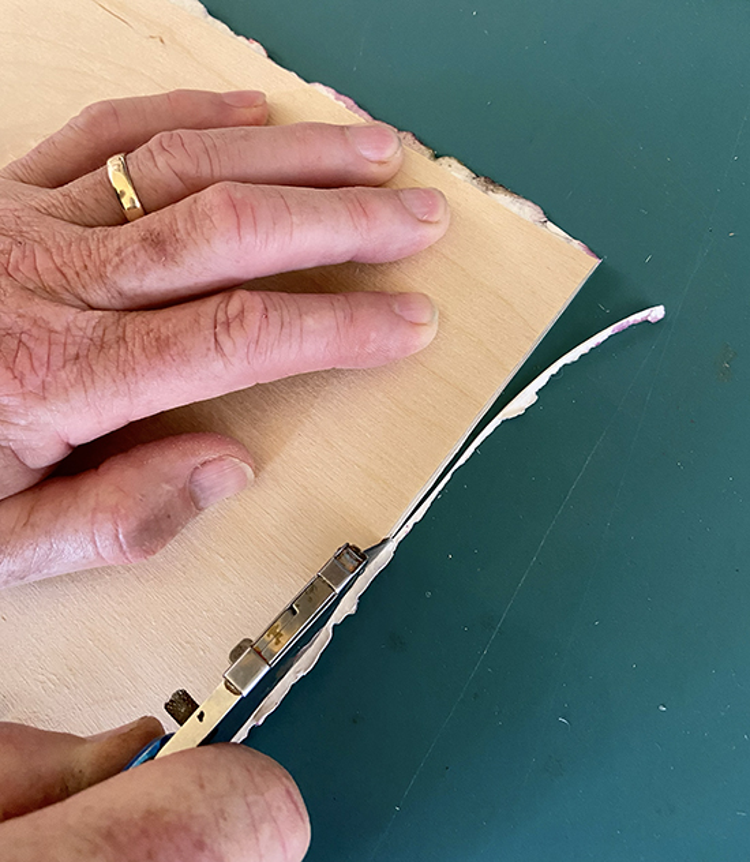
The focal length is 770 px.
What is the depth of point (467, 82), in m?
0.267
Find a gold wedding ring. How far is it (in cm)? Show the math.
Pixel: (124, 187)
Edges: (112, 156), (135, 218)
Size in the image = √((135 - 112)² + (218 - 156)²) = 66 px
Physical size ≈ 1.8 cm
Distance = focal length × physical size / size in the image = 770 × 1.8 / 66 = 21.0 cm
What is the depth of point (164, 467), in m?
0.190
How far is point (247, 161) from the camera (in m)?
0.205
